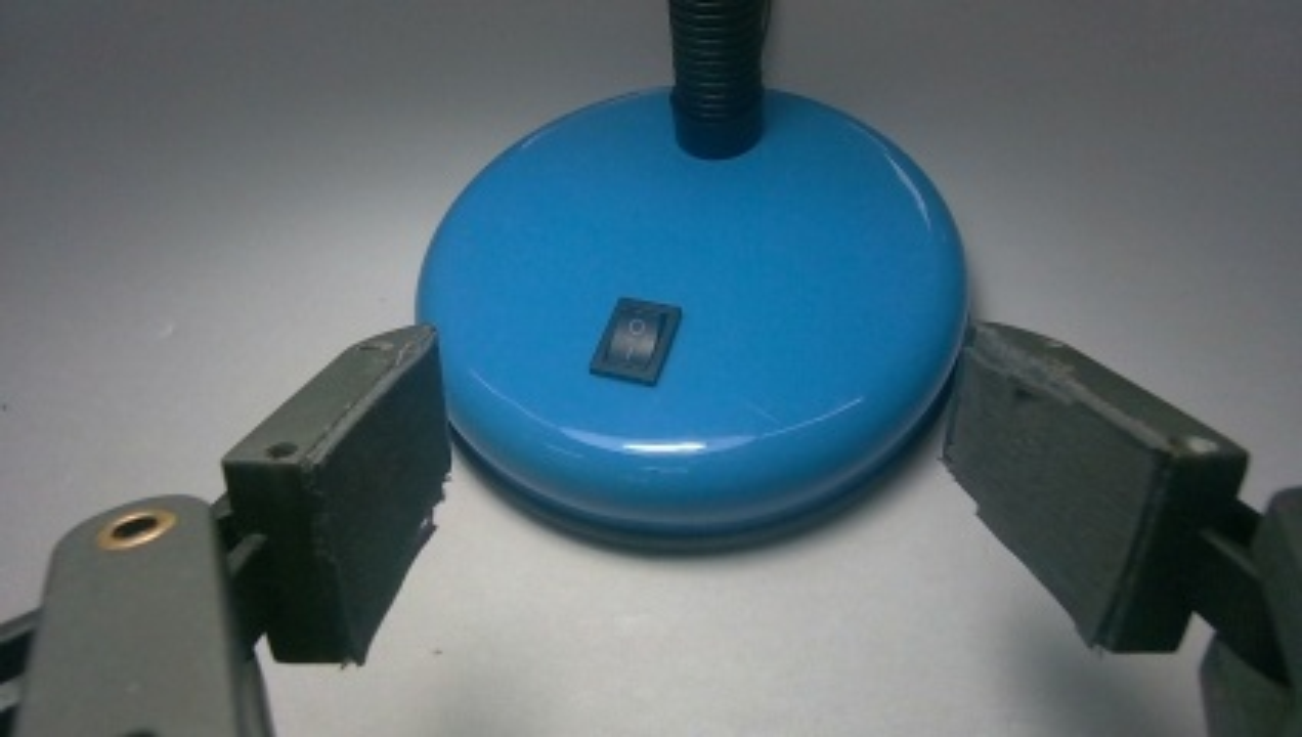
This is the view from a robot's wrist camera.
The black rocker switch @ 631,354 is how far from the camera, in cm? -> 14.6 centimetres
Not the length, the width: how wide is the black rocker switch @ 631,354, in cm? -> 1.5 centimetres
